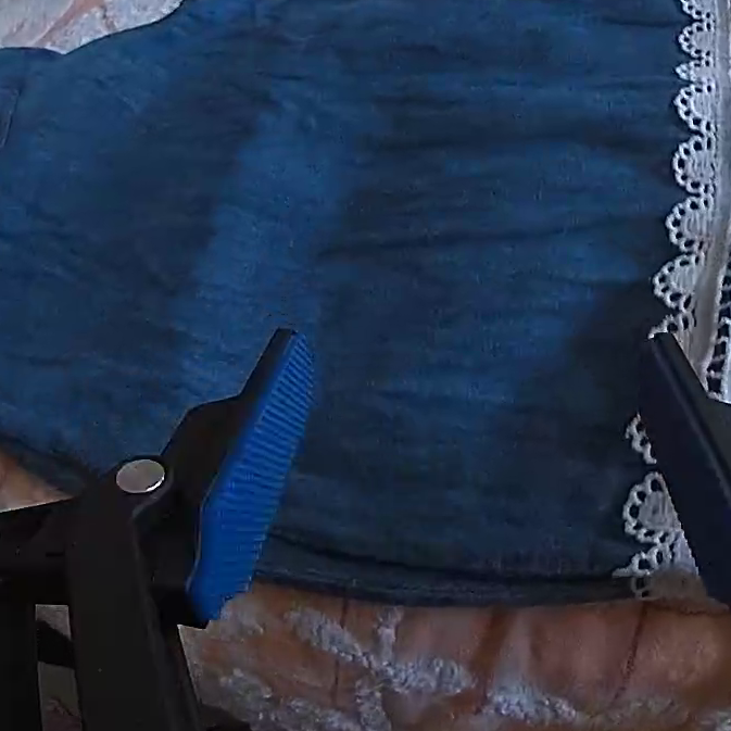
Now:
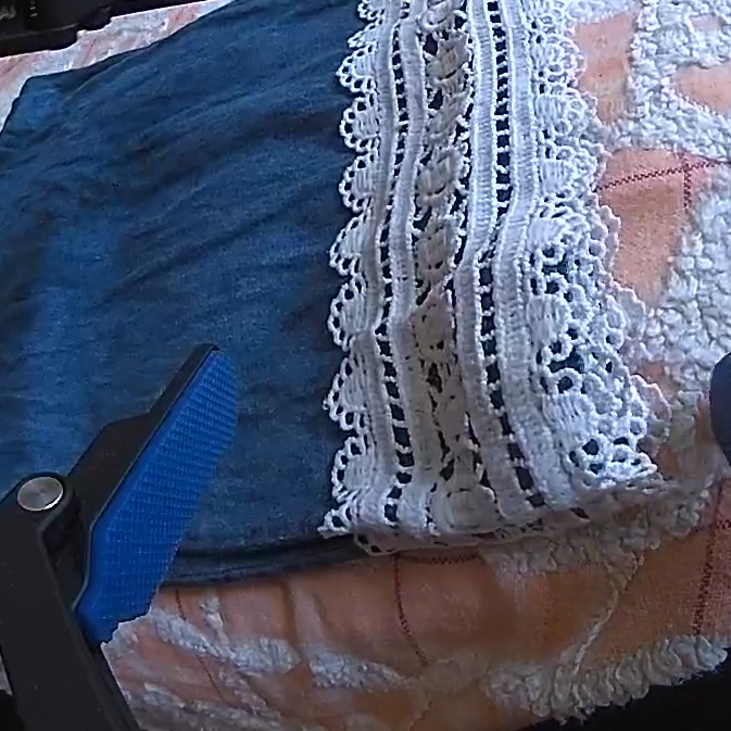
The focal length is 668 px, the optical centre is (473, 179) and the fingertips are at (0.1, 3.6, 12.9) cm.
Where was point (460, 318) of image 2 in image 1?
out of view
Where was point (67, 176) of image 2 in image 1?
[282, 92]
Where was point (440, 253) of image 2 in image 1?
out of view
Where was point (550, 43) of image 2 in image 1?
out of view
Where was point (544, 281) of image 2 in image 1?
out of view
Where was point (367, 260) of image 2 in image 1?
[702, 299]
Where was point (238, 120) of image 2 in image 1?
[542, 112]
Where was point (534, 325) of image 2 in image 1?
out of view
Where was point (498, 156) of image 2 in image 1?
out of view
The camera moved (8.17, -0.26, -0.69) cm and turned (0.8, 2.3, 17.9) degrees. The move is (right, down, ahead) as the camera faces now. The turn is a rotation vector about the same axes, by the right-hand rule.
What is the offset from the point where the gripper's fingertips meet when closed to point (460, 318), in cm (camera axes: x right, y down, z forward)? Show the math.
Same point in image 1: out of view, so can't triangulate
Depth by eye ≈ 12.4 cm
Right of the camera = (x − centre x) × depth / focal length = (460 − 473) × 12.4 / 668 = -0.2 cm
Down from the camera = (y − centre y) × depth / focal length = (318 − 179) × 12.4 / 668 = 2.6 cm
From the fingertips = (right, down, depth) − fingertips = (-0.2, 2.6, 12.4) − (0.1, 3.6, 12.9) = (-0.3, -1.0, -0.5) cm
Is that point where the fingertips would close? maybe
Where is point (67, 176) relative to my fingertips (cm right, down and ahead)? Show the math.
Same point in image 1: (282, 92)
Lens distortion: too large to triangulate
Depth by eye ≈ 23.4 cm
Right of the camera ≈ -16.4 cm
Down from the camera ≈ -0.1 cm
From the fingertips = (right, down, depth) − fingertips = (-16.4, -0.1, 23.4) − (0.1, 3.6, 12.9) = (-16.5, -3.7, 10.5) cm
Is that point where the fingertips would close? no
